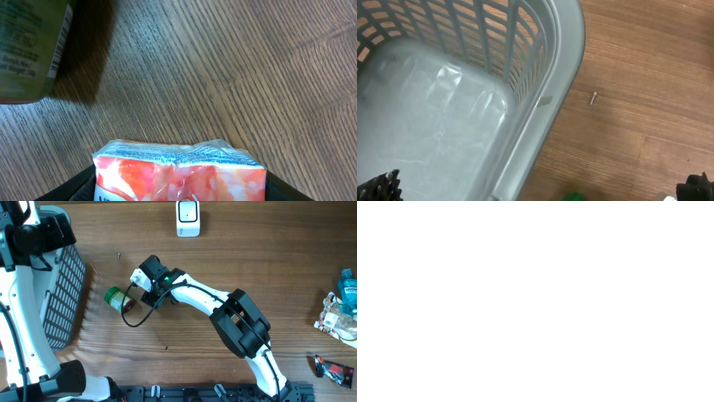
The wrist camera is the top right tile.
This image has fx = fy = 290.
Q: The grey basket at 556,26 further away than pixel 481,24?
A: no
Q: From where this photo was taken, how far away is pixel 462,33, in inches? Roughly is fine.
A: 13 in
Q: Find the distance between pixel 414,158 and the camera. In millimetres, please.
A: 409 mm
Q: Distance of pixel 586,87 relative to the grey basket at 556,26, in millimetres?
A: 290 mm
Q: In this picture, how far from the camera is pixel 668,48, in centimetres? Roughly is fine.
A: 49 cm
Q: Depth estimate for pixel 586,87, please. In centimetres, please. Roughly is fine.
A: 47 cm
